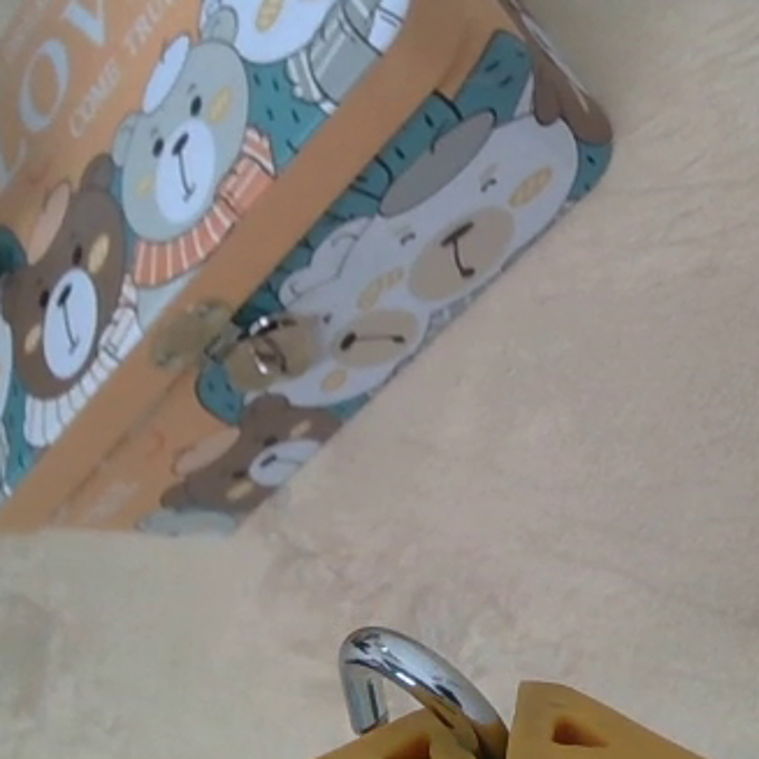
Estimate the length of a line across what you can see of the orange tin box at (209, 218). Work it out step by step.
True span ≈ 14.1 cm
Edge pixels: (16, 18), (375, 391)
Span in the image = √((375 - 16)² + (391 - 18)²) = 518 px
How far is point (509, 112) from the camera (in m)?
0.182
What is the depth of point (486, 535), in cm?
21.5
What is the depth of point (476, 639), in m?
0.212
